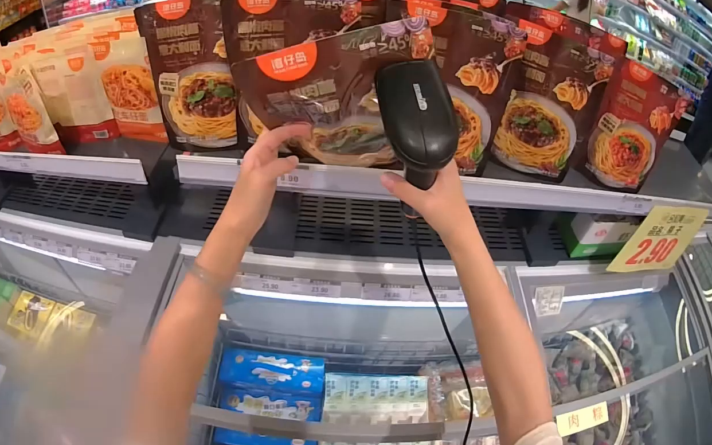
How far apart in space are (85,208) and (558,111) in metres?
1.023

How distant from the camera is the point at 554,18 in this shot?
0.525 metres

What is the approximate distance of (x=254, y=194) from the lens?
322 mm

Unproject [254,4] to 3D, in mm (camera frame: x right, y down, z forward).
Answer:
(-123, -280, 377)

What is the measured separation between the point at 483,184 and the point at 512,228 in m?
0.370

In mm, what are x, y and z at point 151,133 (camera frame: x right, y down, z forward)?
(-347, -147, 514)

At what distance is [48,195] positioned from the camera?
27.41 inches

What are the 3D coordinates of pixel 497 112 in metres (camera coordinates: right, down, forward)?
(0.203, -0.147, 0.450)

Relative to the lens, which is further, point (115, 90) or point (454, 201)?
point (115, 90)

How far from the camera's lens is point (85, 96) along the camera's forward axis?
1.451 ft

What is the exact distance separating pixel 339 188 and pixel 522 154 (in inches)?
12.26

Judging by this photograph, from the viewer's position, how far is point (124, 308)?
2.115 feet

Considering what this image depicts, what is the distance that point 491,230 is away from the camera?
2.610ft

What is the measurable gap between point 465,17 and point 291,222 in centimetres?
51.4

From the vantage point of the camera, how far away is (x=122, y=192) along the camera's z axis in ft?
2.386

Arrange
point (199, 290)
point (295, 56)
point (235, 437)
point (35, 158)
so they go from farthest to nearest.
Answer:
point (235, 437) > point (35, 158) > point (199, 290) > point (295, 56)

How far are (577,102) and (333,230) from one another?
0.527 metres

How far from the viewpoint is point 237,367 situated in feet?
2.603

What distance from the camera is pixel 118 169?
18.21 inches

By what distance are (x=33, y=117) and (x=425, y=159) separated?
0.627 meters

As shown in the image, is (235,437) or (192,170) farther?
(235,437)

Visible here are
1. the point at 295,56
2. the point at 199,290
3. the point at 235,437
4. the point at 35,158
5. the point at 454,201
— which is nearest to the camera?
the point at 295,56

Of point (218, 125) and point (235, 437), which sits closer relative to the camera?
point (218, 125)
